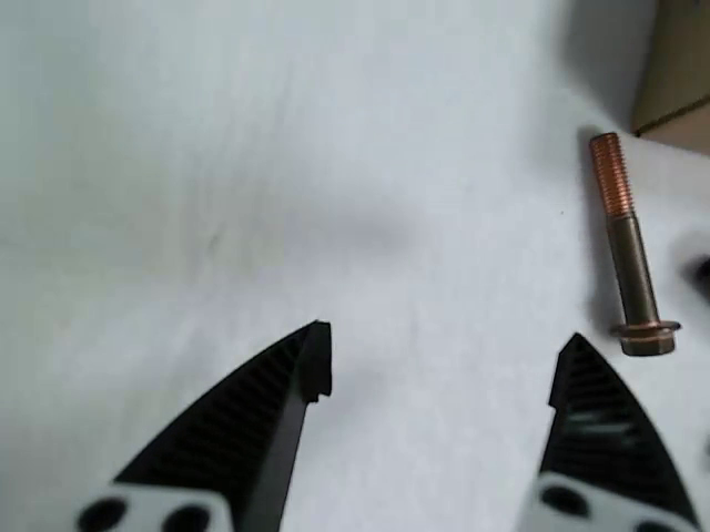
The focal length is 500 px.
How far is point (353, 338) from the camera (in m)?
0.171
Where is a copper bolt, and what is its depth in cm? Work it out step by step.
Pixel: (628, 251)
Endpoints: (591, 159), (654, 354)
Size in the image = √((654 − 591)² + (354 − 159)²) = 205 px
Real size ≈ 6.7 cm
Distance from the camera = focal length × real size / size in the image = 500 × 6.7 / 205 = 16.3 cm
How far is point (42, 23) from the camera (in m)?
0.172
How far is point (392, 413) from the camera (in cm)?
17.1
